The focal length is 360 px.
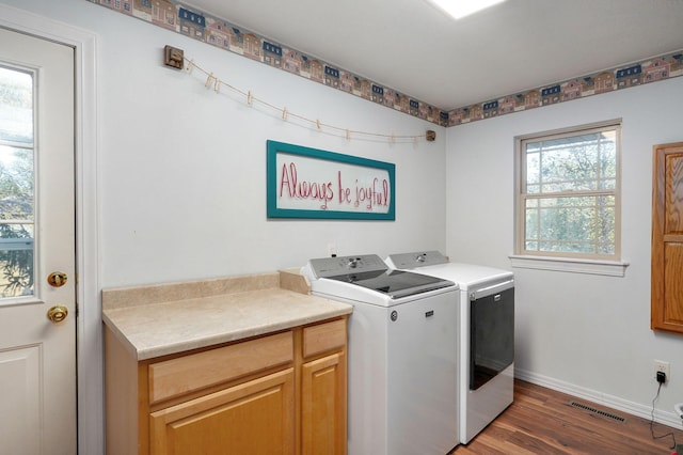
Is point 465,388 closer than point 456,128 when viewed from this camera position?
Yes

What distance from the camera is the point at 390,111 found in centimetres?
292

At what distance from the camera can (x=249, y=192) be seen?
6.78 ft

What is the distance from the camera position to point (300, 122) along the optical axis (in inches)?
90.9

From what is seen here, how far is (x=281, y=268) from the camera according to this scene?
2.22 m

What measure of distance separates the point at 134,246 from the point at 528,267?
2.81m

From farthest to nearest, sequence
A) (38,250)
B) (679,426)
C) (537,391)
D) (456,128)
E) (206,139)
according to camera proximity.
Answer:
(456,128) → (537,391) → (679,426) → (206,139) → (38,250)

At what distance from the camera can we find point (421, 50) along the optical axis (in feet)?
7.40

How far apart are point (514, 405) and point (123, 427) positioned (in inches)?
95.8

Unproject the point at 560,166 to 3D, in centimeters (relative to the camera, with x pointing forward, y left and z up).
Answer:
(286, -175, 49)

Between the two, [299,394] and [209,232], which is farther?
[209,232]

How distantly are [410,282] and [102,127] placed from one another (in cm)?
168

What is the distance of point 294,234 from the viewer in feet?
7.50

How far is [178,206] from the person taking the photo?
1805 millimetres

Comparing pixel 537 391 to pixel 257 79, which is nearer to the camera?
pixel 257 79

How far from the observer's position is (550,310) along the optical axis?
9.29 ft

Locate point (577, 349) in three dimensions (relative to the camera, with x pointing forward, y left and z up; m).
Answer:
(2.70, -1.78, -0.92)

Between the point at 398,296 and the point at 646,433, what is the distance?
1910 millimetres

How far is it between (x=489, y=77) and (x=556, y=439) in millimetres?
2426

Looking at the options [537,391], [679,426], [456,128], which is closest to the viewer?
[679,426]

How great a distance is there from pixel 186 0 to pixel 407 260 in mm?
2009

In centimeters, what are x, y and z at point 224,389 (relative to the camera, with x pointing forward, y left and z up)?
(132, 43, -60)

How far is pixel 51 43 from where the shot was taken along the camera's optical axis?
4.83 ft
